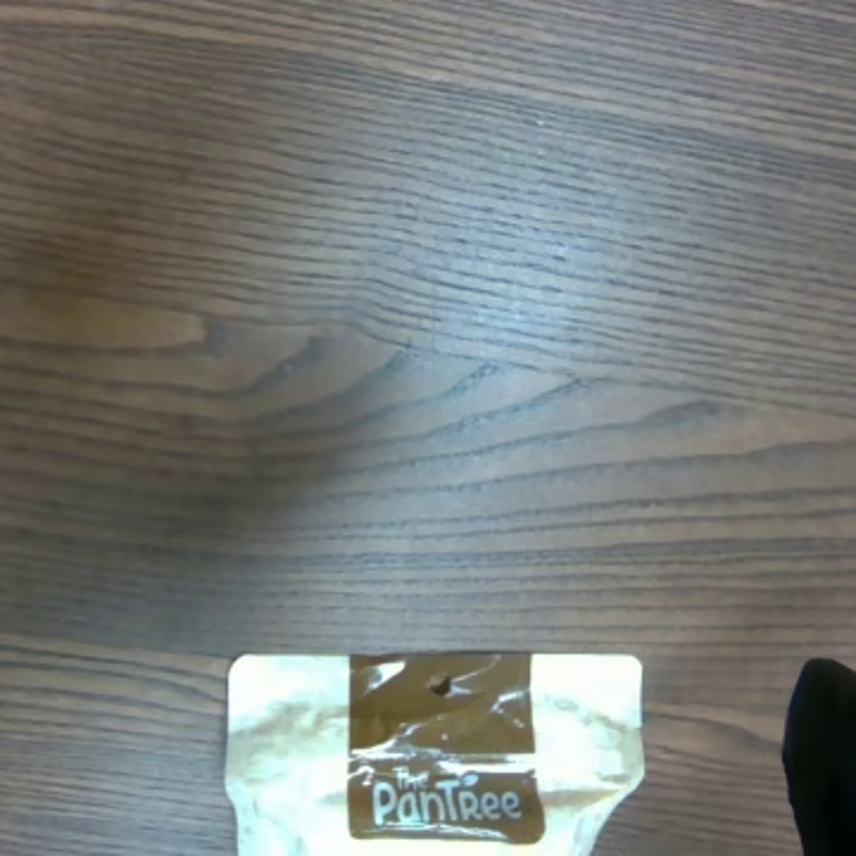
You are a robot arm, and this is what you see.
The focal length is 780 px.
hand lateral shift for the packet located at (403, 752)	Right by 1.4 cm.
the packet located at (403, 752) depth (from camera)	28.0 cm.
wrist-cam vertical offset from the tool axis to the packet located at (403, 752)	Down by 15.6 cm.
